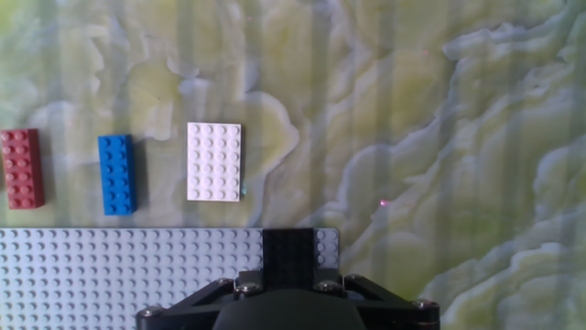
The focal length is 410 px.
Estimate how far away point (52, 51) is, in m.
0.245
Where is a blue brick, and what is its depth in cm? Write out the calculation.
Position in the image: (116, 174)
Edge pixels: (115, 135), (120, 214)
Apparent size = √((120 − 115)² + (214 − 135)²) = 79 px
Real size ≈ 4.7 cm
Depth = focal length × real size / apparent size = 410 × 4.7 / 79 = 24.4 cm
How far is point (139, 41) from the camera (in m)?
0.245
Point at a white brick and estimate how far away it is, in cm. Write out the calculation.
Position in the image: (213, 160)
Edge pixels: (214, 123), (214, 201)
Apparent size = 201 − 123 = 78 px
Real size ≈ 4.8 cm
Depth = focal length × real size / apparent size = 410 × 4.8 / 78 = 25.2 cm
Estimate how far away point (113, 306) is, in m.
0.264
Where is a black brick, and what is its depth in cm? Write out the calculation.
Position in the image: (288, 247)
Edge pixels: (263, 259), (315, 259)
Apparent size = 315 − 263 = 52 px
Real size ≈ 3.1 cm
Depth = focal length × real size / apparent size = 410 × 3.1 / 52 = 24.4 cm
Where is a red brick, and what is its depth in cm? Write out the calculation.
Position in the image: (21, 169)
Edge pixels: (18, 129), (26, 208)
Apparent size = √((26 − 18)² + (208 − 129)²) = 79 px
Real size ≈ 4.6 cm
Depth = focal length × real size / apparent size = 410 × 4.6 / 79 = 23.9 cm
